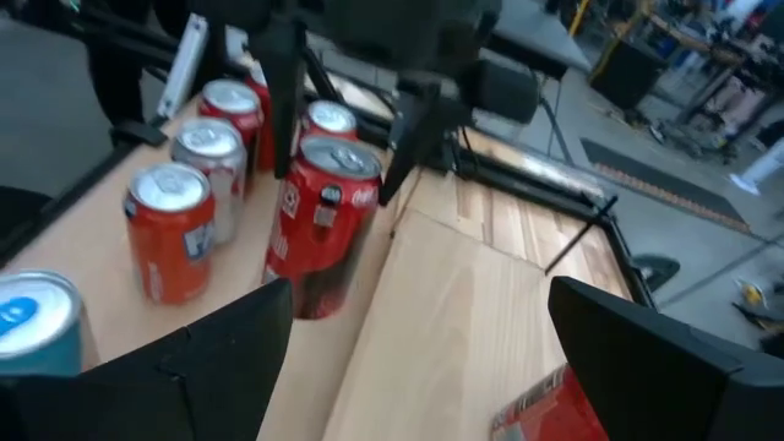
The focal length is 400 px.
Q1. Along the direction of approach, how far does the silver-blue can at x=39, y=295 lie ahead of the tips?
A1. 3.3 inches.

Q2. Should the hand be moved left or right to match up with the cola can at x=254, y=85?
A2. Left.

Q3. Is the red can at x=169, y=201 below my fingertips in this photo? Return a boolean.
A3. False.

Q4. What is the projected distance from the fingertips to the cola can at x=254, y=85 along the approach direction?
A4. 15.3 inches.

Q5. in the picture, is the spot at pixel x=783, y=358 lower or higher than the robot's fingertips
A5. Lower.

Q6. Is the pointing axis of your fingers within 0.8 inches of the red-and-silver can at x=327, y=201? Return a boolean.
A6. False

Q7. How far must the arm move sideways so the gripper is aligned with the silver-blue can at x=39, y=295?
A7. Left: 7.6 inches.

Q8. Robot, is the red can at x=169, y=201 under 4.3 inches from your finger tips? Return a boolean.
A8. False

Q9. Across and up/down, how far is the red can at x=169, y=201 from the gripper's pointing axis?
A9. Left: 6.9 inches / down: 1.3 inches.

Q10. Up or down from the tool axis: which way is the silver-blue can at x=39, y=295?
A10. Down.

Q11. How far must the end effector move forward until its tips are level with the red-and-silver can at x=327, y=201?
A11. 4.9 inches.

